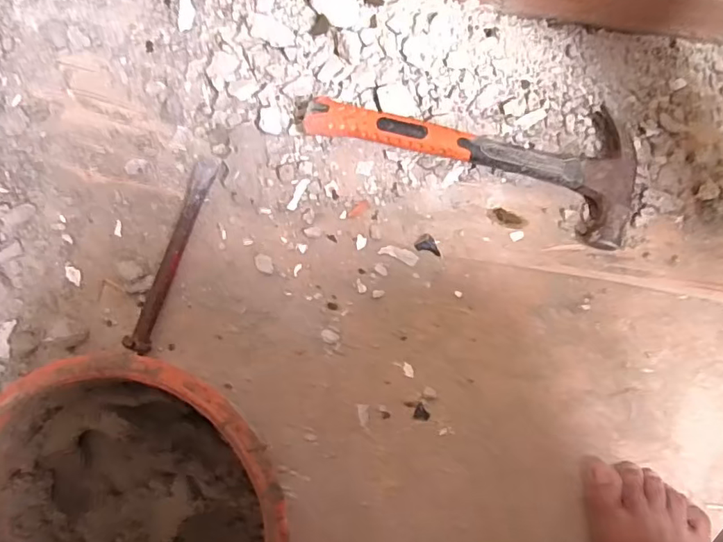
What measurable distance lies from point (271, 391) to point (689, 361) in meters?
0.389

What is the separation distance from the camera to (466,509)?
1.607 ft

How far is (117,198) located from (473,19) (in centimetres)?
41.6

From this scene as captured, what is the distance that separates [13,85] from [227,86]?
24.9cm

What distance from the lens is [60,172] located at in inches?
22.94

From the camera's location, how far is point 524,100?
0.527 meters

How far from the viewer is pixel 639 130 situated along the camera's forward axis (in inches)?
20.49

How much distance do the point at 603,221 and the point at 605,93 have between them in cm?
13.5

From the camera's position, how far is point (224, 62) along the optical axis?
567 mm

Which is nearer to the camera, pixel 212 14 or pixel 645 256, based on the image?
pixel 645 256

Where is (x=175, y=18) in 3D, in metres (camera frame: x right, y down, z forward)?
(-0.204, -0.276, 0.589)

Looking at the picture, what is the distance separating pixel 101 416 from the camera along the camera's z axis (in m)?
0.393

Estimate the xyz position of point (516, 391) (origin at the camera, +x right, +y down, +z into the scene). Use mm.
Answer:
(145, 112, 503)

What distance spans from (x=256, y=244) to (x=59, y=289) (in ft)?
0.702

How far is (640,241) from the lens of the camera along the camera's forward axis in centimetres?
50.9

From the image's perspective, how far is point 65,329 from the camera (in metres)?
0.538

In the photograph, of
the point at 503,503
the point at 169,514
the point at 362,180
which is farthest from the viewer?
the point at 362,180

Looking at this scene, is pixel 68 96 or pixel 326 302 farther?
pixel 68 96

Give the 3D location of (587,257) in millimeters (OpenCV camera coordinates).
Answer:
(214, -13, 511)

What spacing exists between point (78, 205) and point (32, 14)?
0.762 feet

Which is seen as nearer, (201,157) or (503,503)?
(503,503)

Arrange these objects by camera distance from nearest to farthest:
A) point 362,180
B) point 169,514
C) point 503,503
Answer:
point 169,514 < point 503,503 < point 362,180

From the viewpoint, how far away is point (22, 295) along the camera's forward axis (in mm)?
566
